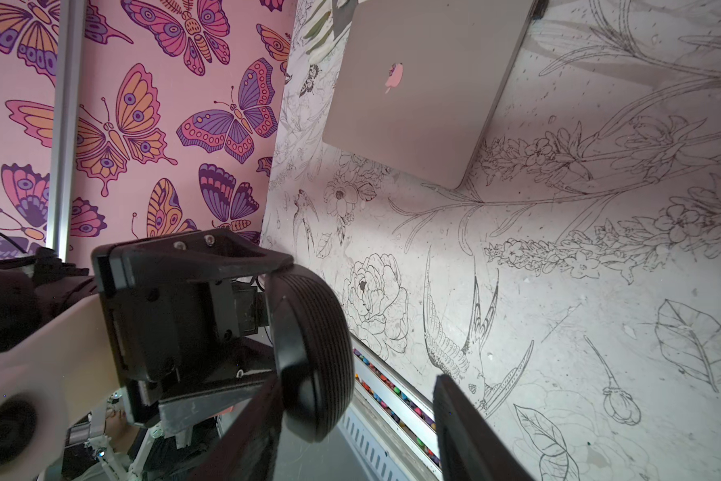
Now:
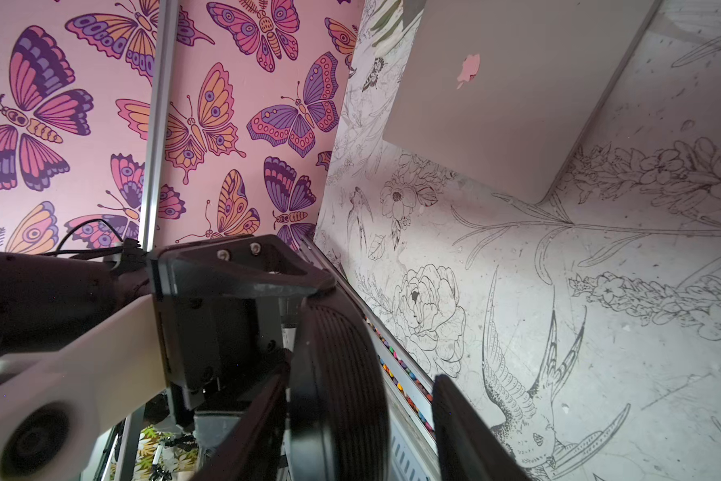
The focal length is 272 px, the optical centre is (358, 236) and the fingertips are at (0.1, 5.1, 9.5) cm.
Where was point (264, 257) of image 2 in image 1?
[218, 249]
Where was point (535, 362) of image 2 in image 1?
[465, 323]
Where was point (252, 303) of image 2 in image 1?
[207, 295]
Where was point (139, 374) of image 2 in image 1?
[93, 373]
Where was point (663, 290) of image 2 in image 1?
[547, 246]
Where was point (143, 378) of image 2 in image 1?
[97, 376]
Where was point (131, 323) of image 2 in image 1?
[79, 323]
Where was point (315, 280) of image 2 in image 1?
[277, 258]
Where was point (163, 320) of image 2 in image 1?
[115, 317]
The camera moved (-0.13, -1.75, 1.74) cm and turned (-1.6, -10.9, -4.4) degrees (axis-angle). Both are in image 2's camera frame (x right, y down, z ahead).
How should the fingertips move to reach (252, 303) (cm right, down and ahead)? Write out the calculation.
Match in image 1: (207, 295)
Lens distortion: small
Without the rotation = (207, 295) rotated by (1.6, 10.9, 4.4) degrees = (266, 274)
Disparity in y = 274 - 303 = -29 px
Pixels from centre = 274 - 236 = 38 px
Depth = (focal length × move down - pixels from centre × move ahead) / disparity = (272 × (-1.75) - 38 × 1.74) / (-29) = (-476 - 66.12) / (-29) = -542.12 / (-29) = 18.7 cm
Right of the camera ≈ -7.2 cm
Down from the camera ≈ 4.3 cm
From the fingertips = (right, down, depth) - fingertips = (-7.2, 4.3, 18.7) - (0.1, 5.1, 9.5) = (-7.3, -0.8, 9.2) cm
Between the fingers? no
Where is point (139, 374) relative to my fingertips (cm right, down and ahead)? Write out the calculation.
Match in image 1: (93, 373)
Lens distortion: small
Without the rotation = (93, 373) rotated by (1.6, 10.9, 4.4) degrees = (174, 329)
Disparity in y = 329 - 374 = -45 px
Pixels from centre = 329 - 236 = 93 px
Depth = (focal length × move down - pixels from centre × move ahead) / disparity = (272 × (-1.75) - 93 × 1.74) / (-45) = (-476 - 161.82) / (-45) = -637.82 / (-45) = 14.2 cm
Right of the camera ≈ -11.4 cm
Down from the camera ≈ 6.7 cm
From the fingertips = (right, down, depth) - fingertips = (-11.4, 6.7, 14.2) - (0.1, 5.1, 9.5) = (-11.5, 1.6, 4.7) cm
Between the fingers? no
